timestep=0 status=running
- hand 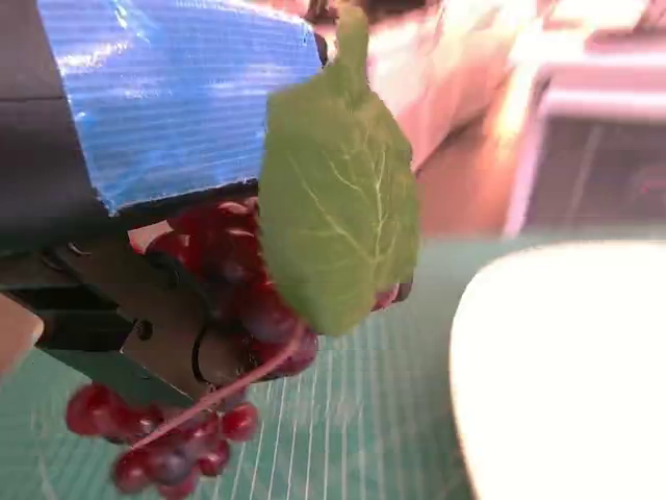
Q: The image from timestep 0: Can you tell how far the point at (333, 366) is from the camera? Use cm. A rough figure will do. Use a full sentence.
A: Measured from the camera, the point at (333, 366) is 28 centimeters away.
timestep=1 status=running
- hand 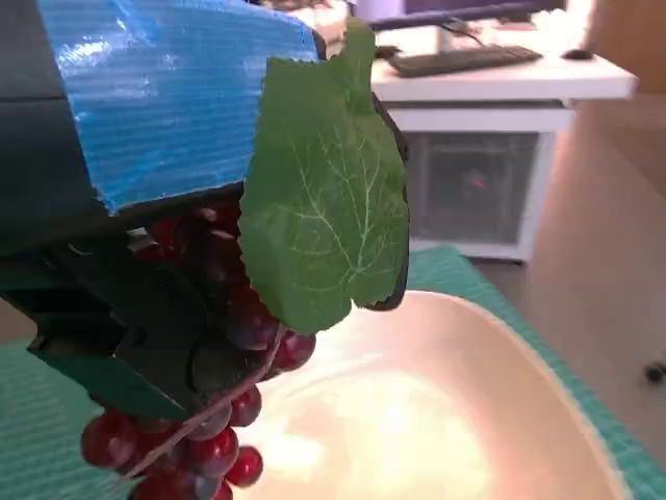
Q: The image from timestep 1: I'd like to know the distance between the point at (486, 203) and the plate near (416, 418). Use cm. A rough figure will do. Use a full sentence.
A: The distance from the point at (486, 203) to the plate near (416, 418) is 152 centimeters.
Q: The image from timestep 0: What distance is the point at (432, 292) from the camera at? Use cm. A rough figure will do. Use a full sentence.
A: The point at (432, 292) is at a depth of 33 centimeters.
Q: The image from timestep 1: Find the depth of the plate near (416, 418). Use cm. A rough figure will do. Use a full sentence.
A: The depth of the plate near (416, 418) is 29 centimeters.
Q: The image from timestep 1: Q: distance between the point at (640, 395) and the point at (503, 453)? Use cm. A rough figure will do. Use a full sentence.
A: Measured point to point, the point at (640, 395) and the point at (503, 453) are 128 centimeters apart.
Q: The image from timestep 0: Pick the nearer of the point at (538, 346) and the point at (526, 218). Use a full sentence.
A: Of the point at (538, 346) and the point at (526, 218), the one in front from the camera's view is the point at (538, 346).
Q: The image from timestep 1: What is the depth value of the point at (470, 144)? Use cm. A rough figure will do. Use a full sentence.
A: The z-distance from the camera to the point at (470, 144) is 154 centimeters.
